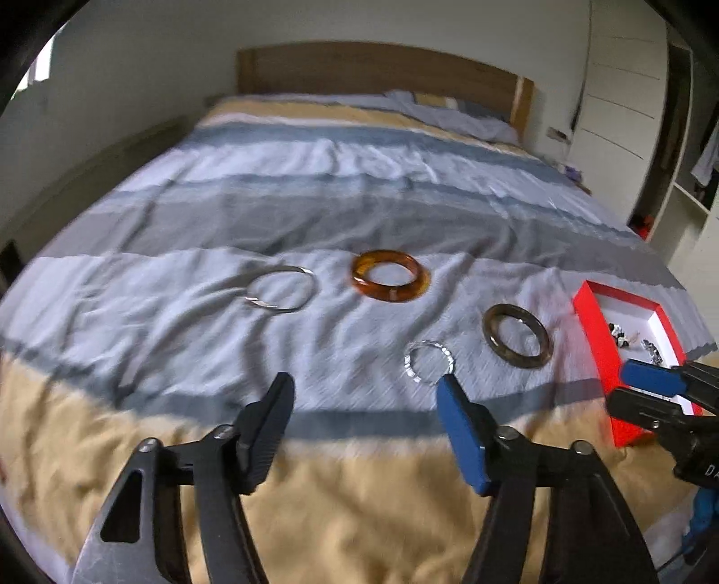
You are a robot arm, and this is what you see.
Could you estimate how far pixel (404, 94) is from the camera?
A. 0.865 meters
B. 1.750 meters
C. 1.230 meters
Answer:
C.
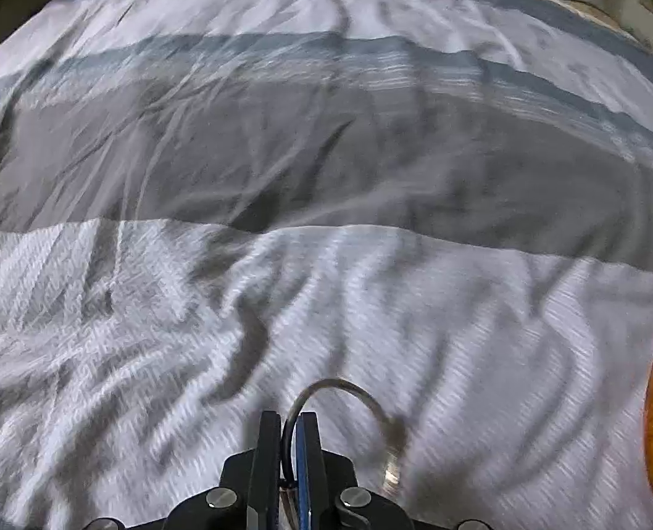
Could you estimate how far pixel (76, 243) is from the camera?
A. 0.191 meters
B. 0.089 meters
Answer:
A.
